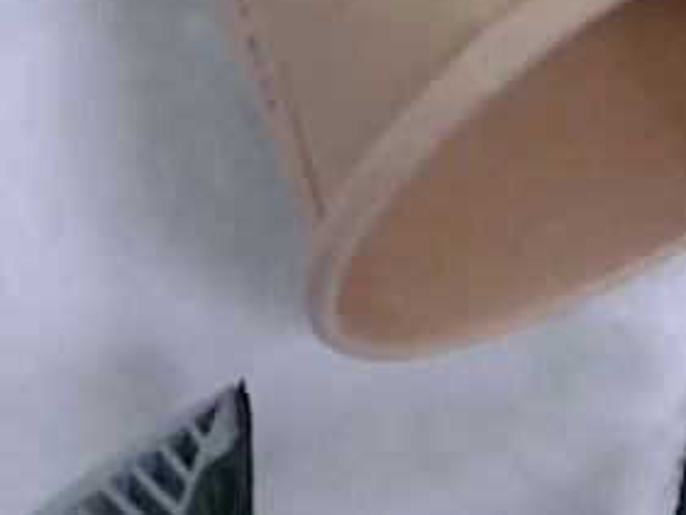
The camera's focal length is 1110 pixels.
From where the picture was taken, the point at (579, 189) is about 14.3 centimetres away.
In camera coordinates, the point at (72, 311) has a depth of 15.9 centimetres.
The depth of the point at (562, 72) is 14.5 centimetres.
